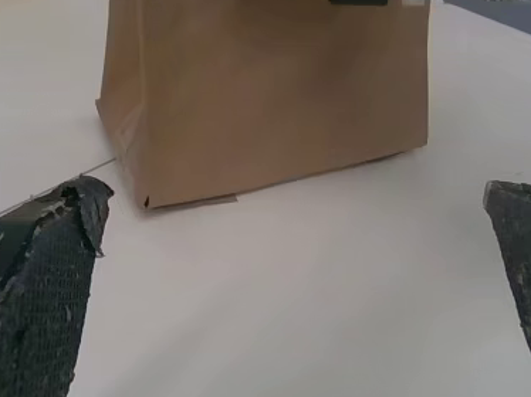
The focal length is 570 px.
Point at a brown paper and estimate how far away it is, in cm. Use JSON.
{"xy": [246, 84], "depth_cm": 30.2}
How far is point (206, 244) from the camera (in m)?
0.304
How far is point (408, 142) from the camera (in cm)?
37.2
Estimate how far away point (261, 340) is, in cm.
26.0
